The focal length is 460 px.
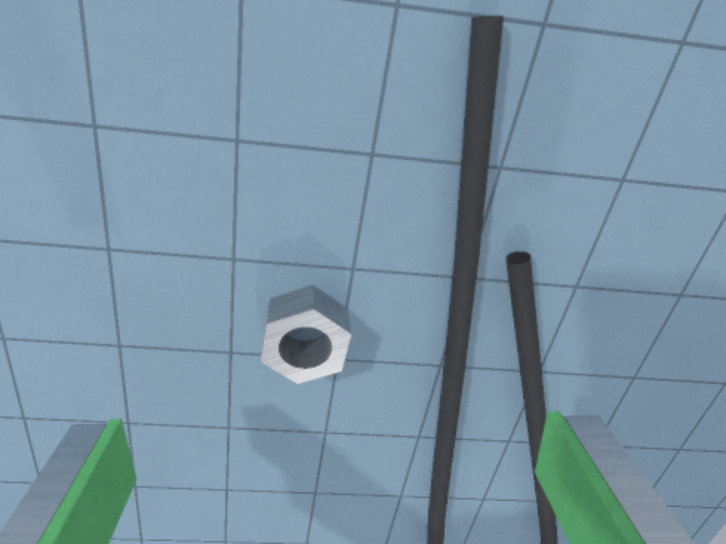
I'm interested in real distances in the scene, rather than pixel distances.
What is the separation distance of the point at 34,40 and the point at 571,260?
0.12 metres

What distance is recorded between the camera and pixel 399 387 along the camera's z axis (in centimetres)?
13.1

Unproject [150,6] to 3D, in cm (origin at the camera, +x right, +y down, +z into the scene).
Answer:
(-3.8, -4.7, 7.7)

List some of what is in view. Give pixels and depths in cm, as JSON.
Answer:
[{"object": "nut", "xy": [310, 352], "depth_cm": 11.5}]

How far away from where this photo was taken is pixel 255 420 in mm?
132

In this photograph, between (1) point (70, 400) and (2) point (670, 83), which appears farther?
(1) point (70, 400)

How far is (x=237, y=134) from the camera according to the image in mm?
90

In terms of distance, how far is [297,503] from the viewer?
6.04 inches

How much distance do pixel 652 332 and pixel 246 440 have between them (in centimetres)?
11.5

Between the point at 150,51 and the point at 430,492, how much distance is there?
0.14 metres

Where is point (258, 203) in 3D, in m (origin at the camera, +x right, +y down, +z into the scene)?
(-0.023, -0.015, 0.098)

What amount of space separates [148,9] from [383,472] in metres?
0.14

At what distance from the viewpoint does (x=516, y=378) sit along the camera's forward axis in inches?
5.27

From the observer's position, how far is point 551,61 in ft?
0.30

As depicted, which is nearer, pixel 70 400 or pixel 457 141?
pixel 457 141

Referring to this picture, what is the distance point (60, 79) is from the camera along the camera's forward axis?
0.264ft

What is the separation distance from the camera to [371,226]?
4.10 inches
